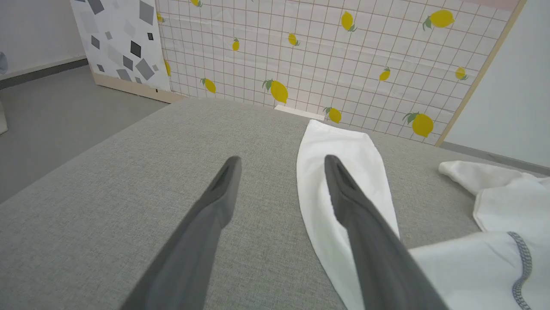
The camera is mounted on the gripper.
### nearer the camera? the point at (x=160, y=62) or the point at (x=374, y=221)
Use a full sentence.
Looking at the point at (x=160, y=62) and the point at (x=374, y=221), what sits nearer the lens is the point at (x=374, y=221).

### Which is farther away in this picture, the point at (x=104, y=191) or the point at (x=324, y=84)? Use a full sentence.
Measured from the camera, the farther of the point at (x=104, y=191) and the point at (x=324, y=84) is the point at (x=324, y=84).

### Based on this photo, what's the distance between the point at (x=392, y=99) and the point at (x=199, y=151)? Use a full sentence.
The actual distance between the point at (x=392, y=99) and the point at (x=199, y=151) is close to 30.6 inches.

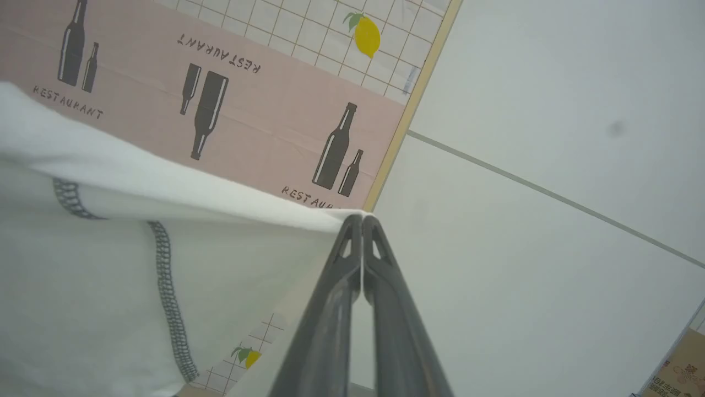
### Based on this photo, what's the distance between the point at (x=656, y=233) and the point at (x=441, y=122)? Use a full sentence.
The actual distance between the point at (x=656, y=233) and the point at (x=441, y=122) is close to 27.8 inches.

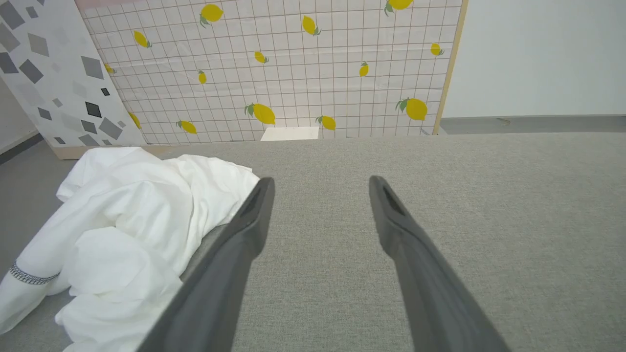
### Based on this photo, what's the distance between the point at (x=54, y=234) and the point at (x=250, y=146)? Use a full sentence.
The actual distance between the point at (x=54, y=234) and the point at (x=250, y=146) is close to 11.7 inches.

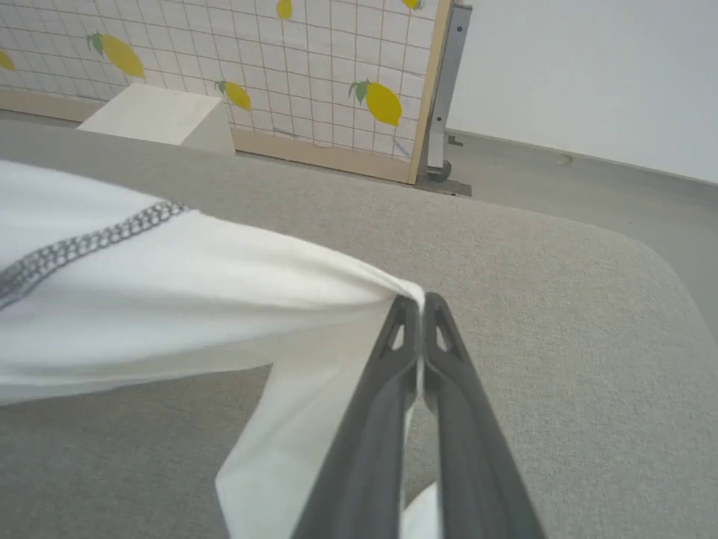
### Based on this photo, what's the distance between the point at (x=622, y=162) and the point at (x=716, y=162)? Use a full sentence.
The actual distance between the point at (x=622, y=162) and the point at (x=716, y=162) is close to 9.8 inches.

